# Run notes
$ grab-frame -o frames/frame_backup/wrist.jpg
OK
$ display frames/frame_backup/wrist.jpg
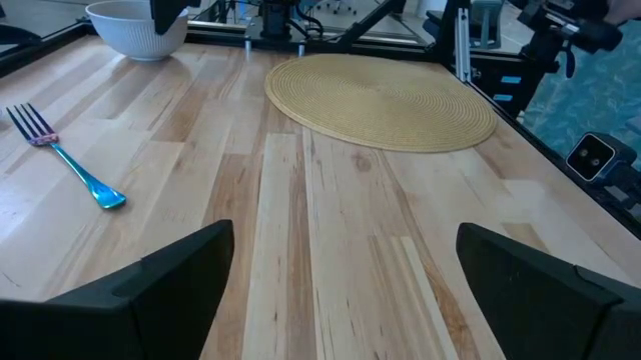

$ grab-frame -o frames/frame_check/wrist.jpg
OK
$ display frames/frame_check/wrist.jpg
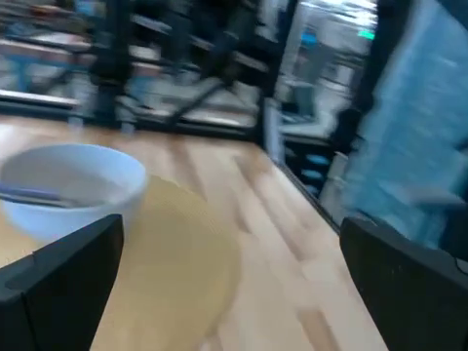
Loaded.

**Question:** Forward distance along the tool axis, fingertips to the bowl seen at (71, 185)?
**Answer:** 0.290m

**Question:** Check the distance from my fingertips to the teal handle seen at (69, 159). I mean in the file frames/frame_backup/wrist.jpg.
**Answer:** 0.337m

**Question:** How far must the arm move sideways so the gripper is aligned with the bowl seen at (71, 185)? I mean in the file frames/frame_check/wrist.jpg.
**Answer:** Left by 0.194m

